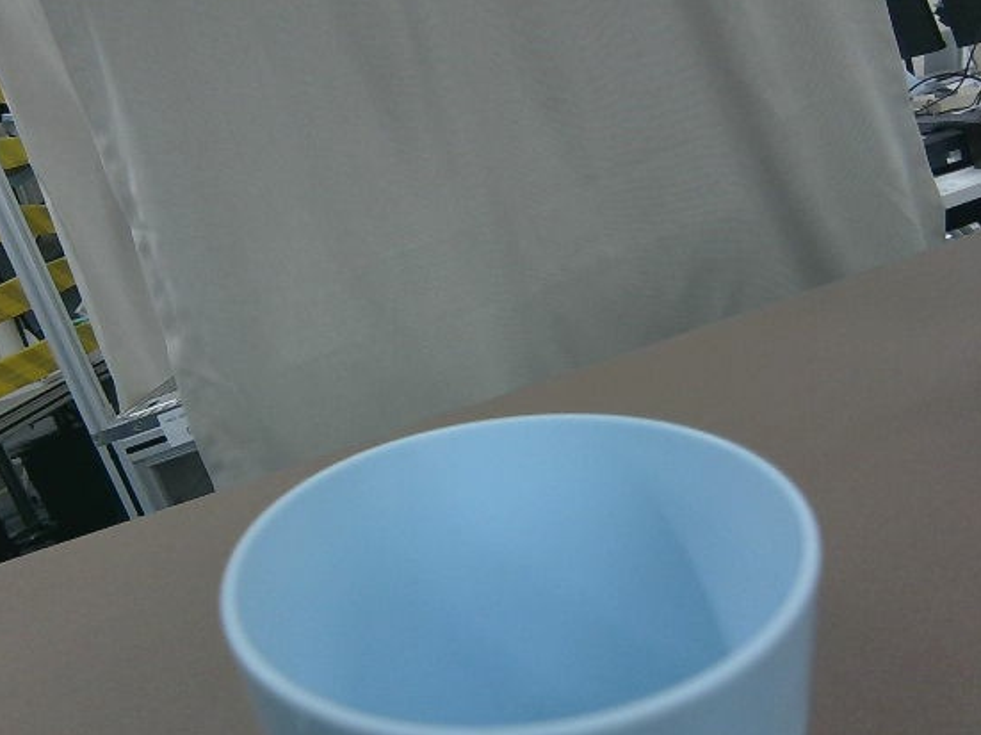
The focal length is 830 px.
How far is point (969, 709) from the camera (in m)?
0.184
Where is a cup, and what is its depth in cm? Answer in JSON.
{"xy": [540, 582], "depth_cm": 17.9}
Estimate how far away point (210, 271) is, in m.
1.085
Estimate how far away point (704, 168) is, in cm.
107.2
